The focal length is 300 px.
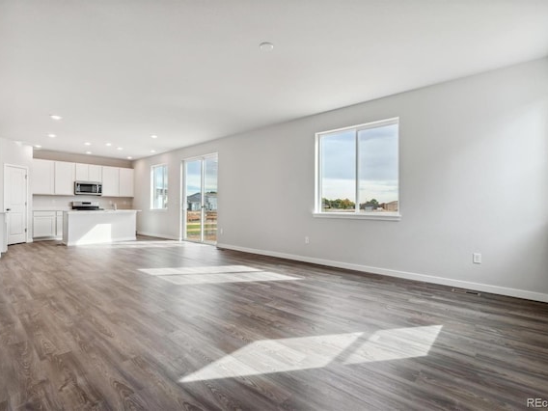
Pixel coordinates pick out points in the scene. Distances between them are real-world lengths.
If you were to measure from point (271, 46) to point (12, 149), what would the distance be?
7.89 meters

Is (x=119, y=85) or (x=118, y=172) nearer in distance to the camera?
(x=119, y=85)

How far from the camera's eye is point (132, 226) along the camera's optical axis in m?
8.75

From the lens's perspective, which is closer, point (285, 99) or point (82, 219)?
point (285, 99)

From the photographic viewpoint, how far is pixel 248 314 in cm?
281

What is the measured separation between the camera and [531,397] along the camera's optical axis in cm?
157

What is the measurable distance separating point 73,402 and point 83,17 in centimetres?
288

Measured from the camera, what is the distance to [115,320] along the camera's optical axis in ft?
8.66

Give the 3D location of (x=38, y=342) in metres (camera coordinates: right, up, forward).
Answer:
(-1.74, -1.01, 2.24)

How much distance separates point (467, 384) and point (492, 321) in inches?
48.5

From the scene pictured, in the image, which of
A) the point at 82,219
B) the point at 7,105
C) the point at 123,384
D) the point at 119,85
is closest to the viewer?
the point at 123,384

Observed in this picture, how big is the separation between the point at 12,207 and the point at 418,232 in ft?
30.1

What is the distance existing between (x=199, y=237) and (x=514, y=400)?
7.36 m

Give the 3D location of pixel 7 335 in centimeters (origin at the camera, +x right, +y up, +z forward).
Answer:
(-206, -101, 236)

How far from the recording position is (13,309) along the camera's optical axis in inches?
115

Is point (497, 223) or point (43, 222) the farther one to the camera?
point (43, 222)

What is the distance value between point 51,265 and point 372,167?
5.46 metres

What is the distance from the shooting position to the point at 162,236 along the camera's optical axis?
9192 mm

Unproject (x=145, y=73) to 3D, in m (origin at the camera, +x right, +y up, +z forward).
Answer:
(-1.57, 1.61, 3.68)

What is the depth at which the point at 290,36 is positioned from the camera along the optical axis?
282 centimetres

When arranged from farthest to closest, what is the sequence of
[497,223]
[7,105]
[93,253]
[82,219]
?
[82,219] → [93,253] → [7,105] → [497,223]

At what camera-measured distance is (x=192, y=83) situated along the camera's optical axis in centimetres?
397

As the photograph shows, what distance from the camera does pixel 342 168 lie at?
4.99 metres
